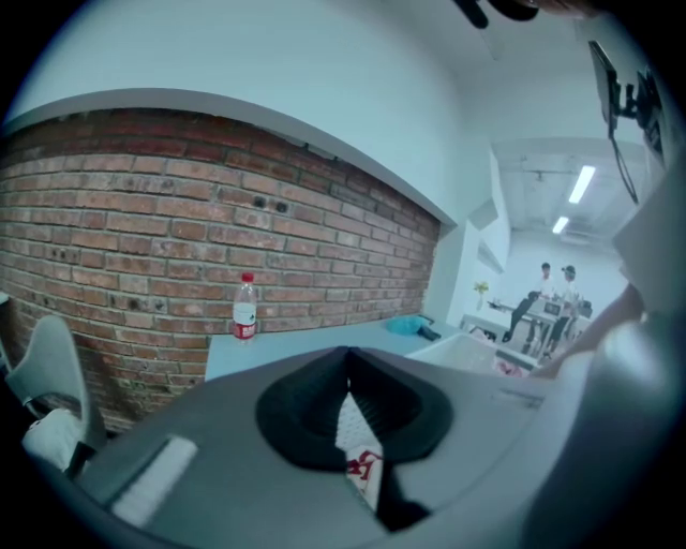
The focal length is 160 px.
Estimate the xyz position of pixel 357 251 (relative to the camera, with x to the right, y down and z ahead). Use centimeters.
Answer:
(5.6, -7.1, 69.2)

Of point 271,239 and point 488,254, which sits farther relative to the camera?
point 488,254

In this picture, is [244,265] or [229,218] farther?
[244,265]

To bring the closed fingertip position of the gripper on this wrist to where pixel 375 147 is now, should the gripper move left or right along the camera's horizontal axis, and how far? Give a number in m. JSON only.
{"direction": "right", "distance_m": 0.100}

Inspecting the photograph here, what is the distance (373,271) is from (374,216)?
0.26 metres

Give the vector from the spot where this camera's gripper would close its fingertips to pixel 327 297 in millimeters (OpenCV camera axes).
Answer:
(-77, 68, 538)

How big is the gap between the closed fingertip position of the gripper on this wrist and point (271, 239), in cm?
47.5

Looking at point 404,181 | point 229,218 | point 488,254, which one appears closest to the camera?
point 229,218

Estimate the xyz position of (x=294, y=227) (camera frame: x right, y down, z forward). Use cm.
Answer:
(-17.0, -13.5, 52.6)

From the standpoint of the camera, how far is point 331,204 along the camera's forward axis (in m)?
0.58

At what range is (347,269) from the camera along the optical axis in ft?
2.23

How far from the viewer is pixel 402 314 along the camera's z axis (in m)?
0.98

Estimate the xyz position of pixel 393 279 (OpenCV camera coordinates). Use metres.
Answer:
(0.272, 0.063, 0.868)

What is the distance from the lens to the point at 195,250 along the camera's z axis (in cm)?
36.9

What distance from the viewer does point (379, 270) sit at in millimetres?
794

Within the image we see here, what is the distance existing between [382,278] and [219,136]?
0.87 m

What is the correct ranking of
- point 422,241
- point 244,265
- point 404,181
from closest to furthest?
point 244,265 → point 404,181 → point 422,241

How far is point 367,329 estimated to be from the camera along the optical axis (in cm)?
72.8

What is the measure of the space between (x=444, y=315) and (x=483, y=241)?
43.03 inches

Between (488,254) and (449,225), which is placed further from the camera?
(488,254)

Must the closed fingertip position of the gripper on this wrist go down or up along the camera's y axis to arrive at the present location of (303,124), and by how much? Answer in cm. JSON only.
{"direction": "up", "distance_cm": 44.9}

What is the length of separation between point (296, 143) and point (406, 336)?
3.017 feet

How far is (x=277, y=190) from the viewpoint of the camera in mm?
469

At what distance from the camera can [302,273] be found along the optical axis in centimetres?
57.3

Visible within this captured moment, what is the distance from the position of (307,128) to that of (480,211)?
1.16 metres

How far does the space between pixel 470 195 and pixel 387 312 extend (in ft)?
3.15

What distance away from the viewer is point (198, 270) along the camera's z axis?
382mm
